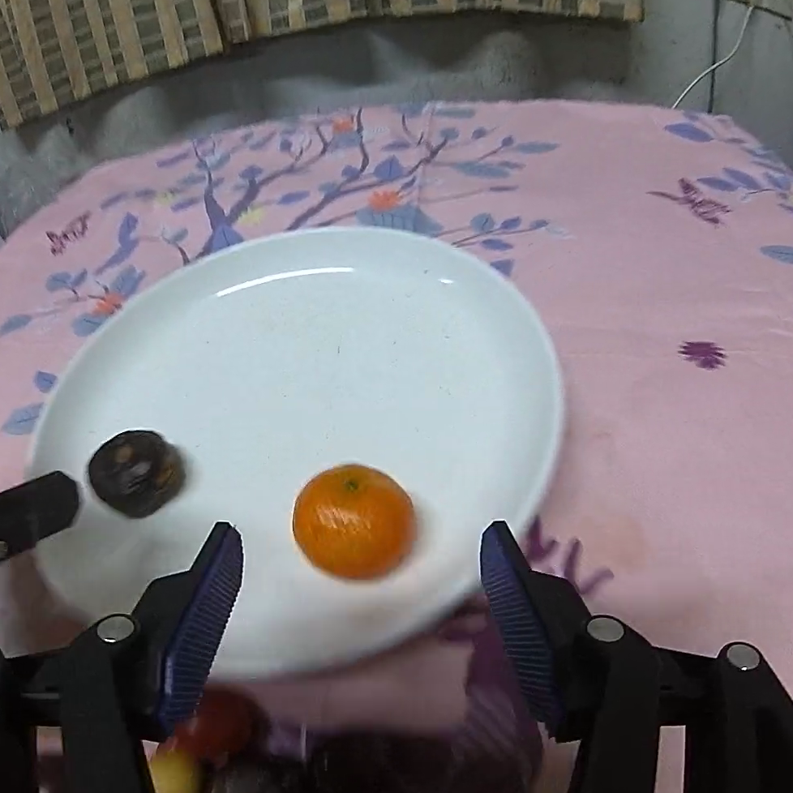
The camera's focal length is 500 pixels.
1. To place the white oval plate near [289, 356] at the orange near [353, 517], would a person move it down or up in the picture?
Down.
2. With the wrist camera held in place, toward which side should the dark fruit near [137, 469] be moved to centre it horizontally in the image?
Right.
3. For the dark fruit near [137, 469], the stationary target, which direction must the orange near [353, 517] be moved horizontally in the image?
Left.
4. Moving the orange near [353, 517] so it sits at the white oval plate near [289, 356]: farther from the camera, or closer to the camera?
Farther.
